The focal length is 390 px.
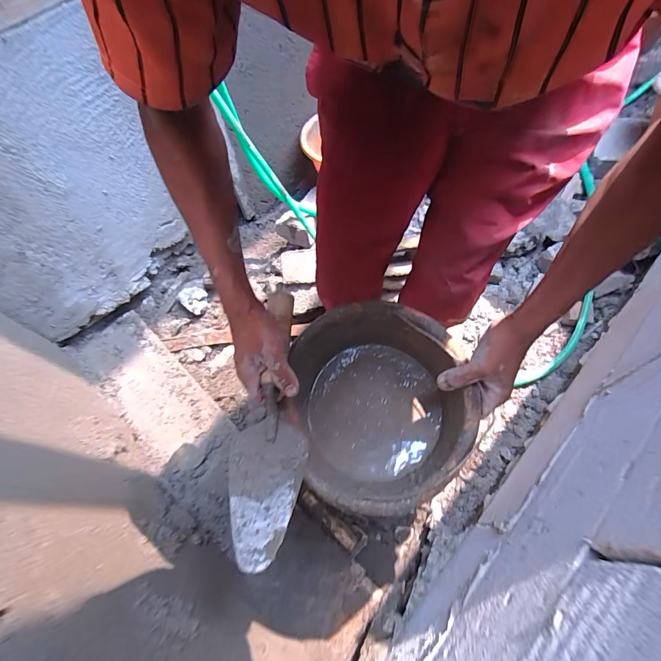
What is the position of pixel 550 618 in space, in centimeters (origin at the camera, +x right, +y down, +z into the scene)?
(16.5, 21.6, 28.9)

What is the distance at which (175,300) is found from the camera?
1128 mm

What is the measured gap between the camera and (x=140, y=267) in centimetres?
104.8

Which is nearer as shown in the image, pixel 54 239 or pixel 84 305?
pixel 54 239

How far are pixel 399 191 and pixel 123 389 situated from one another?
85.1cm

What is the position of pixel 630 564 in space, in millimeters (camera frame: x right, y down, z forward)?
(195, 152, 251)

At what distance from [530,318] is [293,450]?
0.30 meters

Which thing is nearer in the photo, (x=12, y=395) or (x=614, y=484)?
(x=614, y=484)

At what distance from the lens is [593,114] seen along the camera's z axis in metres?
0.42

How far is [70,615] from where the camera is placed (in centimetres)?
33.7

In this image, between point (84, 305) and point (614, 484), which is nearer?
point (614, 484)

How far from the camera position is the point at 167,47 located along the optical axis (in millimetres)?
274

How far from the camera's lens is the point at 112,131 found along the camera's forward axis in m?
0.80

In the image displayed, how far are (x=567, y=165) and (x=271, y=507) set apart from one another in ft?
1.68

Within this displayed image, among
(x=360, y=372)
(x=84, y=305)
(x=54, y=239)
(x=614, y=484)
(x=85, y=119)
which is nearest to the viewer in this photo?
(x=614, y=484)

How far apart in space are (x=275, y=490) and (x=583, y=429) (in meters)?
0.43

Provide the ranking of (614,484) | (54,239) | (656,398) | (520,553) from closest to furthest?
(614,484) < (656,398) < (520,553) < (54,239)

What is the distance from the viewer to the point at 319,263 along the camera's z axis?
23.51 inches

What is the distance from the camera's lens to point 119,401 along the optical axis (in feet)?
3.17

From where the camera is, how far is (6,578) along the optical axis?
31.2 centimetres

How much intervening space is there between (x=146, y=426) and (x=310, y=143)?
2.950ft

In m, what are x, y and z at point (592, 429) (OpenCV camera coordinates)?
(0.348, 0.131, 0.512)

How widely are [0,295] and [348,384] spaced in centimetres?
78.5
